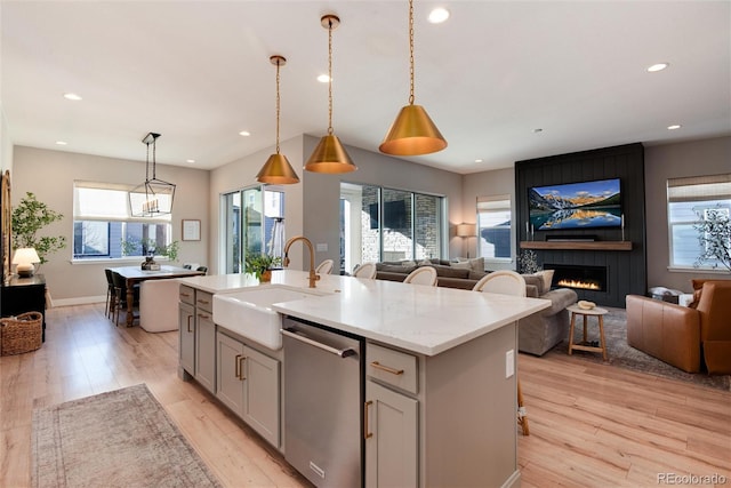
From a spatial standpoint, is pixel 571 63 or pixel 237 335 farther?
pixel 571 63

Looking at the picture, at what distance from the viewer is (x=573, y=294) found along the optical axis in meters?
4.19

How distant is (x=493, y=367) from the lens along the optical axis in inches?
63.1

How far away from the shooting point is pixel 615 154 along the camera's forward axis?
21.2 feet

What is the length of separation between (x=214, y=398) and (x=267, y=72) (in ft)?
9.83

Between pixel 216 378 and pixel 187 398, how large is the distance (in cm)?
49

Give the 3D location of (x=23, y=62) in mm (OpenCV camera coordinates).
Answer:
(-3146, -1670, 3201)

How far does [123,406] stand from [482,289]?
2.84m

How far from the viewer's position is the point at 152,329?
467 cm

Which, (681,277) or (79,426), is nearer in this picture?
(79,426)

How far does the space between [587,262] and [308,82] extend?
6.20m

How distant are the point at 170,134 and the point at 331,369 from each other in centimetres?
537

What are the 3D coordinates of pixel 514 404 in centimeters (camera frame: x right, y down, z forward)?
(75, 80, 174)

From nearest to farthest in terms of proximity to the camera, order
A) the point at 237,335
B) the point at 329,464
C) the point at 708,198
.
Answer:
the point at 329,464
the point at 237,335
the point at 708,198

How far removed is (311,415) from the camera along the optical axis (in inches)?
66.2

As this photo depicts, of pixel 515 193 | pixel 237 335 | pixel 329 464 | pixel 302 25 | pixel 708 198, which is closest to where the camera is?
pixel 329 464

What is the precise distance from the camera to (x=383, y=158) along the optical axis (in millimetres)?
6727

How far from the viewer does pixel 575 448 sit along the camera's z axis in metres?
2.12

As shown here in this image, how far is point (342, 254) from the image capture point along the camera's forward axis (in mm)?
6332

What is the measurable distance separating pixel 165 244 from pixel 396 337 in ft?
25.9

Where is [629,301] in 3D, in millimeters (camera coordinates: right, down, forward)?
(2998, 648, 3947)

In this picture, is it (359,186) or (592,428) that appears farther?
(359,186)

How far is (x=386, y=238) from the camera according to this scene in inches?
280
